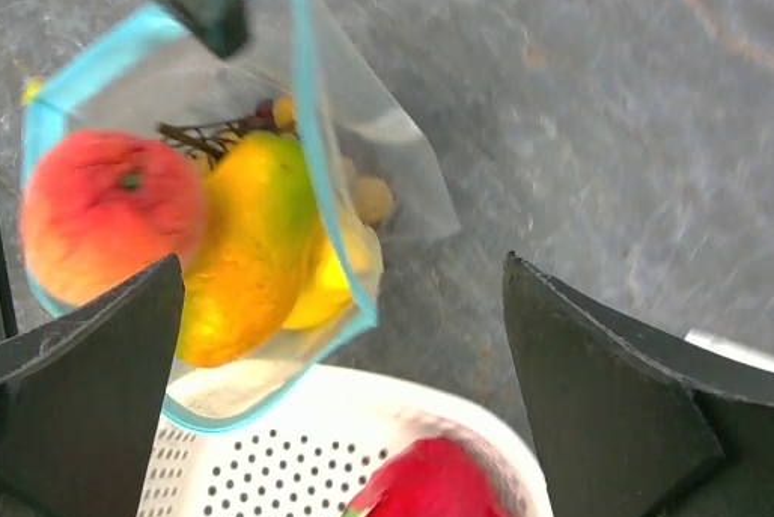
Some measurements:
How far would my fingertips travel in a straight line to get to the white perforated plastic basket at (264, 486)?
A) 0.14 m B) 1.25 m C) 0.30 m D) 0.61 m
C)
